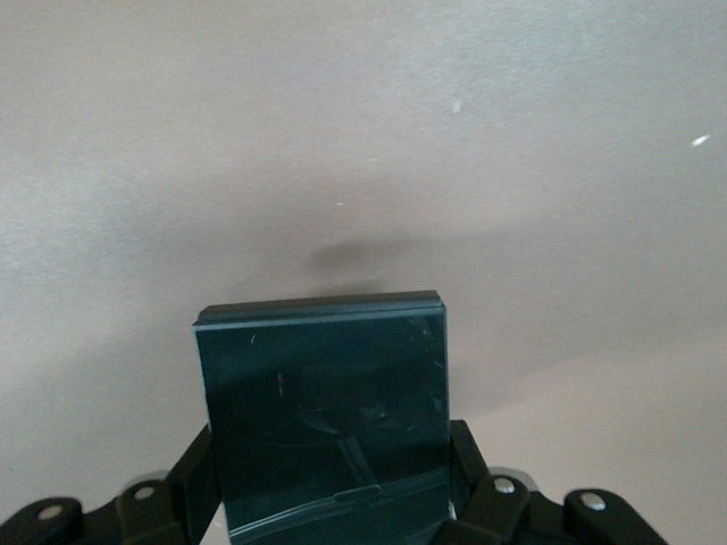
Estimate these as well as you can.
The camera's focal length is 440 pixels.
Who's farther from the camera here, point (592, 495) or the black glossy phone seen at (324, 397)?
the black glossy phone seen at (324, 397)
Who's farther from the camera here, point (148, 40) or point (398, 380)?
point (148, 40)
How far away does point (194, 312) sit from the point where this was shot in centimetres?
18.3 centimeters
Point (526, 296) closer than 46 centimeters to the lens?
yes
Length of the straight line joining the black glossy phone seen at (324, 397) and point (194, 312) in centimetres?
8.4 centimeters
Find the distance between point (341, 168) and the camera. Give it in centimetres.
17.0 centimeters
